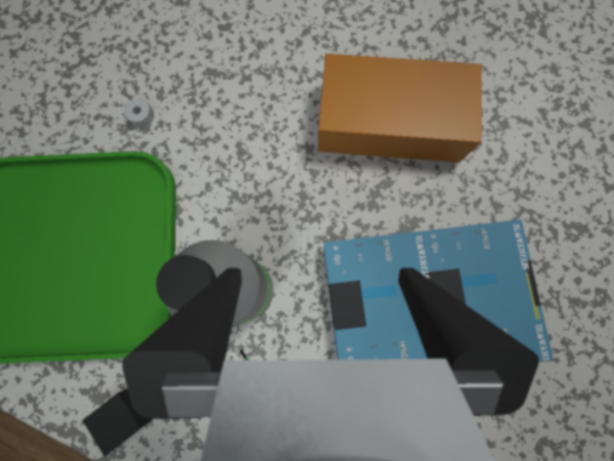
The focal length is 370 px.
<question>How far does point <519, 457> lie from the point of view of this shot?</question>
<answer>Approximately 34 cm.</answer>
<question>From where this photo was taken, how far away is the box at <399, 108>?</question>
<answer>I'd say 35 cm.</answer>
<question>What's the spatial distance between the tray at <80, 254> and the box at <399, 108>?</question>
<answer>It's about 34 cm.</answer>
